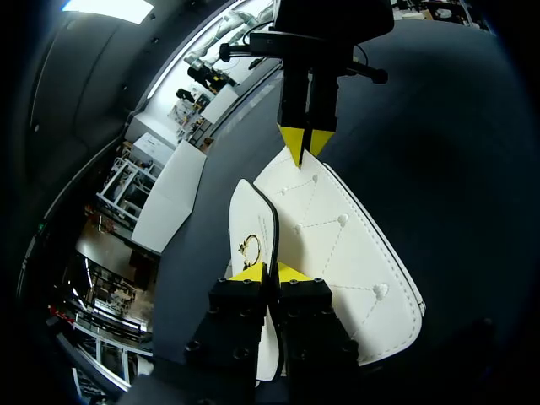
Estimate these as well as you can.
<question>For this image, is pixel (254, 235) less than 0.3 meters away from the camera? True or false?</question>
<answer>true</answer>
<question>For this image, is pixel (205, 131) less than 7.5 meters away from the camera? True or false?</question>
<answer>true</answer>
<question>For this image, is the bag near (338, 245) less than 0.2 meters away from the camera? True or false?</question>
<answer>true</answer>
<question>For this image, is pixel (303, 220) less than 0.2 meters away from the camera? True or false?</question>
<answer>true</answer>
